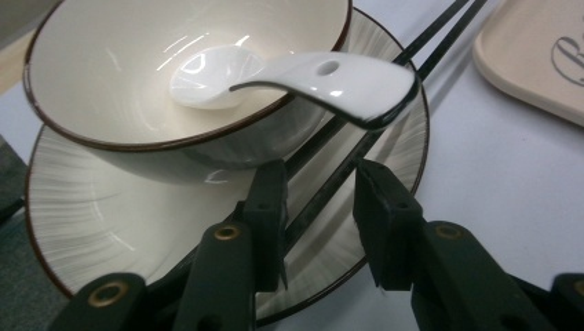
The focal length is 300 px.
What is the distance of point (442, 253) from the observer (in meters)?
0.06

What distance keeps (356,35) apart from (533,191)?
11.2 cm

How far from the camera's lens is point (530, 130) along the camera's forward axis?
147 millimetres

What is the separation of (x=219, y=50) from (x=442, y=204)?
0.13 metres

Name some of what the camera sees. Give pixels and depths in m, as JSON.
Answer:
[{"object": "plate", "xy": [84, 207], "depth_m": 0.141}, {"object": "bowl", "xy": [139, 76], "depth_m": 0.141}, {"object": "white spoon", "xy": [289, 76], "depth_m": 0.079}]

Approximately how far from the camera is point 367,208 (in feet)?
0.28

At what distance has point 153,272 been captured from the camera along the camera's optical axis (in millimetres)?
128

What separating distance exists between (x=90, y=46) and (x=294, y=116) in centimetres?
9.9

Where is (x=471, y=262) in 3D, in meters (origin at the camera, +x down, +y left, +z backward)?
(0.019, -0.034, -0.057)

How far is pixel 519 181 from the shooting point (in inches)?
5.36

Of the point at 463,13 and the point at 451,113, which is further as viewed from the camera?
the point at 463,13

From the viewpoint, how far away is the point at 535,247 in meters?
0.12

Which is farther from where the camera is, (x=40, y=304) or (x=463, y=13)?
(x=40, y=304)

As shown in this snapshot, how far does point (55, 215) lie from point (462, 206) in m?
0.18

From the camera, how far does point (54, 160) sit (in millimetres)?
143

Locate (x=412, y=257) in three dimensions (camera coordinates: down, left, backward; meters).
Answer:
(0.022, -0.028, -0.070)

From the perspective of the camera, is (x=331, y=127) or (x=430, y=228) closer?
(x=430, y=228)

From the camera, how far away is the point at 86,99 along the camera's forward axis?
0.12 meters
